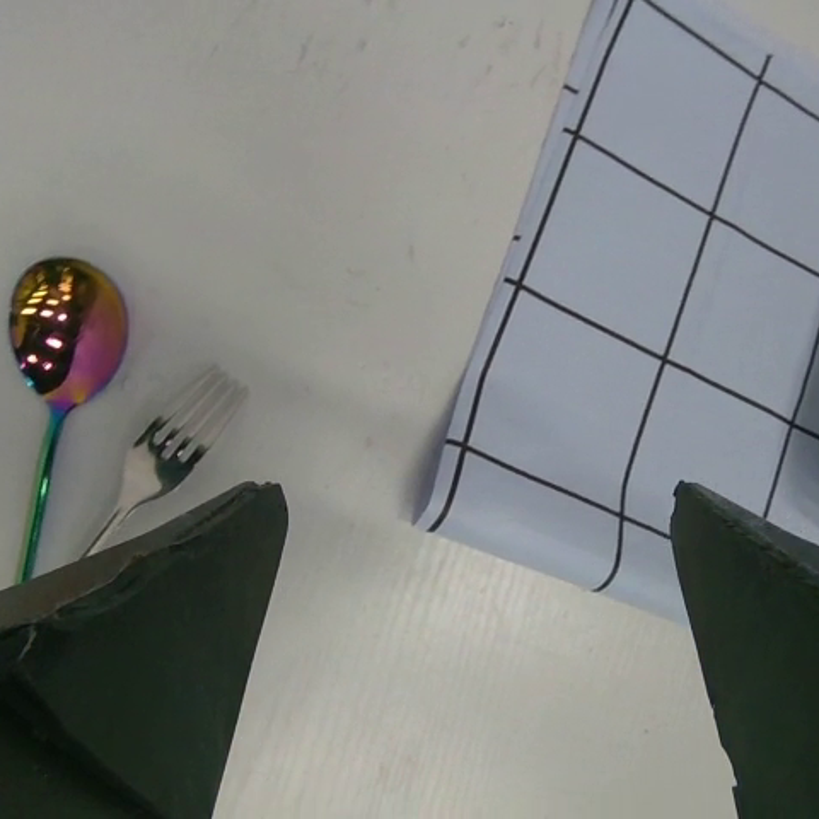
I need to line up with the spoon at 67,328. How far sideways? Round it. Left 6 in.
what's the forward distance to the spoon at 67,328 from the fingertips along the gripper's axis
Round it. 3 in.
